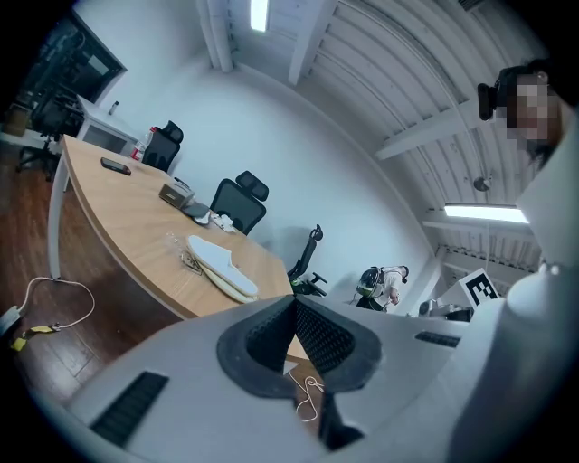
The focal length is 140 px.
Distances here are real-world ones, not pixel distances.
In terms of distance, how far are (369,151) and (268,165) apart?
159.2 centimetres

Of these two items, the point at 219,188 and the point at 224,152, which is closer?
the point at 219,188

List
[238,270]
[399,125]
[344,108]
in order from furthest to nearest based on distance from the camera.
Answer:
1. [344,108]
2. [399,125]
3. [238,270]

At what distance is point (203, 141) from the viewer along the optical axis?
4.875 feet

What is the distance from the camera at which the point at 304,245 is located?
1918 mm

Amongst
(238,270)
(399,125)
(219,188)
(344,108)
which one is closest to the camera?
(238,270)

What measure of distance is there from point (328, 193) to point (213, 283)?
1837mm

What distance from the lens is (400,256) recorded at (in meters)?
2.278

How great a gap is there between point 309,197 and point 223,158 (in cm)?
127.0

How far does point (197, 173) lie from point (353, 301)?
3132mm

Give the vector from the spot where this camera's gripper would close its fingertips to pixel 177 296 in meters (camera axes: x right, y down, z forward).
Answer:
(-0.235, 0.081, 0.102)

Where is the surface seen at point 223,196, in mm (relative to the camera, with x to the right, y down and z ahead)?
(-619, -297, 1153)

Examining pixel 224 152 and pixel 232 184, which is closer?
pixel 232 184

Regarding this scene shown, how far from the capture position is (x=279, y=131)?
1.642 m

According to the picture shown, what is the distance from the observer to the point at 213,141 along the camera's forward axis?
151.4cm

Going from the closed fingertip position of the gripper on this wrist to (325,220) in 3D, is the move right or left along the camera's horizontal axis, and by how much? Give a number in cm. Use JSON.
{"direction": "right", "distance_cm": 48.0}

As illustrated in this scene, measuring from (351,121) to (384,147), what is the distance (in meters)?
0.652

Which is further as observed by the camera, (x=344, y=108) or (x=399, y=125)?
(x=344, y=108)

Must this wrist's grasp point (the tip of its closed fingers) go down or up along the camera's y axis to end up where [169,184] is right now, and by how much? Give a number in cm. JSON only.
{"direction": "up", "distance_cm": 25.8}

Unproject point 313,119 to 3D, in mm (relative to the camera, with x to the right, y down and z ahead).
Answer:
(329, -1614, 1687)

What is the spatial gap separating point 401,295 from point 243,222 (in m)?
3.603

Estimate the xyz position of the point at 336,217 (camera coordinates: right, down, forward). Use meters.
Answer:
(0.657, -0.172, 1.939)

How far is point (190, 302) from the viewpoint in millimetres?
223

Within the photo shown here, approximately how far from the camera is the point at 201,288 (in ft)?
0.914

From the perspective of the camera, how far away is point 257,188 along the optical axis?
1.336 metres

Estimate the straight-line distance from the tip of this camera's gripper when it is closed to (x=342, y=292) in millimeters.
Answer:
2430

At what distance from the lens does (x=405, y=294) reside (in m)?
2.507
